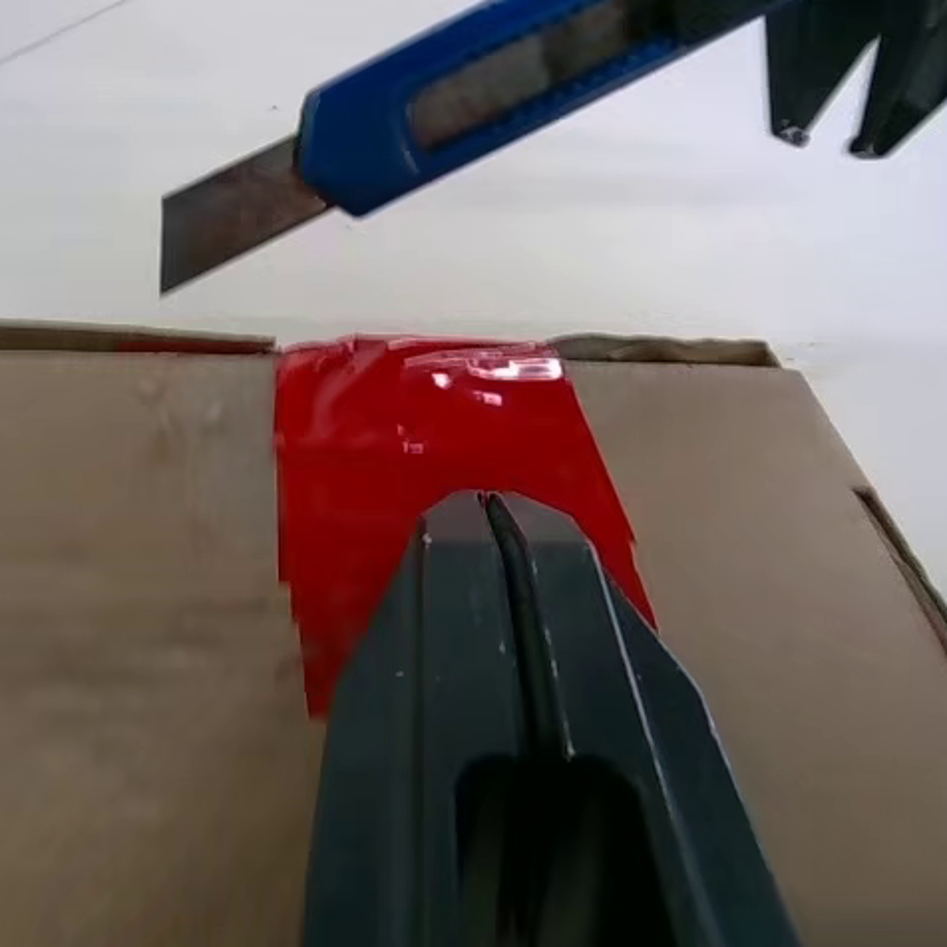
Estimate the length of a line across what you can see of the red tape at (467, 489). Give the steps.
Actual size: about 4.8 cm
Edges: (279, 539), (602, 454)
Size in the image = sqrt((602 - 279)^2 + (539 - 454)^2) = 334 px
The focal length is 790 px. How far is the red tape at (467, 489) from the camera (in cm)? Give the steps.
Distance from the camera = focal length * actual size / size in the image = 790 * 4.8 / 334 = 11.4 cm
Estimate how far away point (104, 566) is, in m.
0.098
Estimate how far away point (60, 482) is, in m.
0.102
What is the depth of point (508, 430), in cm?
11.1
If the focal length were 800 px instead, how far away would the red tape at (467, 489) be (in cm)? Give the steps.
Distance from the camera = focal length * actual size / size in the image = 800 * 4.8 / 334 = 11.5 cm
